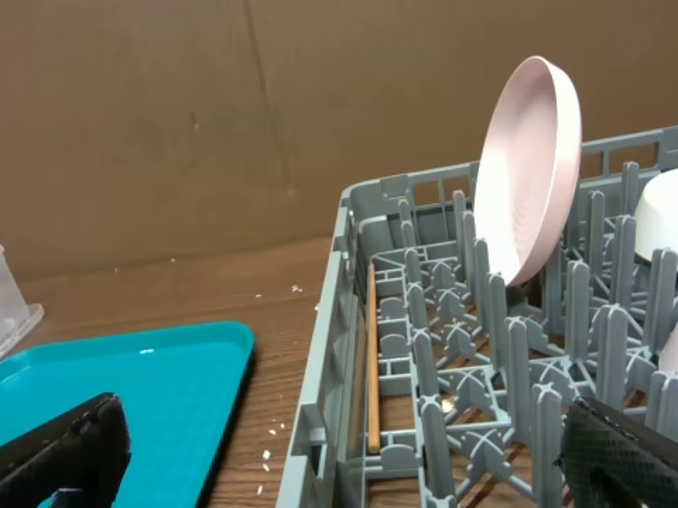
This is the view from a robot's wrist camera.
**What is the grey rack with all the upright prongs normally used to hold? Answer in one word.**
Dishes

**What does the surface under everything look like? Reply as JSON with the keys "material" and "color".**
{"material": "wood", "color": "brown"}

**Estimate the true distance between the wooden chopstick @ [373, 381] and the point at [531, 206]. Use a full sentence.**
The wooden chopstick @ [373, 381] and the point at [531, 206] sit about 18.7cm from each other.

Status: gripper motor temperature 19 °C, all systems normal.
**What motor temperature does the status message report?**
19 °C

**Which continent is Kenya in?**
Africa

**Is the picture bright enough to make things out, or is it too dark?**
Bright enough

